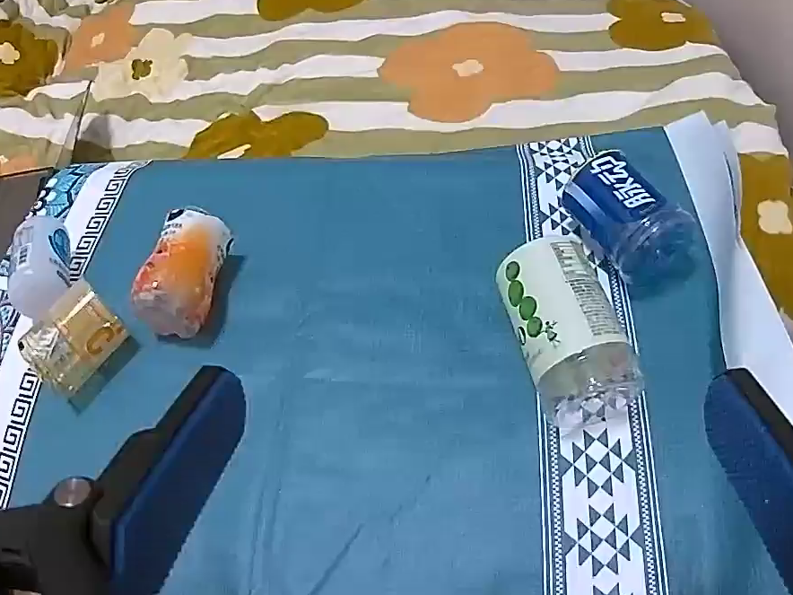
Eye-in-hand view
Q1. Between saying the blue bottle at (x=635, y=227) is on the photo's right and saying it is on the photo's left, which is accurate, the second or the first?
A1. the first

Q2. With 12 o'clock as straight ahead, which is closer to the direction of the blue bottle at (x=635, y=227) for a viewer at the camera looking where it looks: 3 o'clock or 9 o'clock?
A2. 3 o'clock

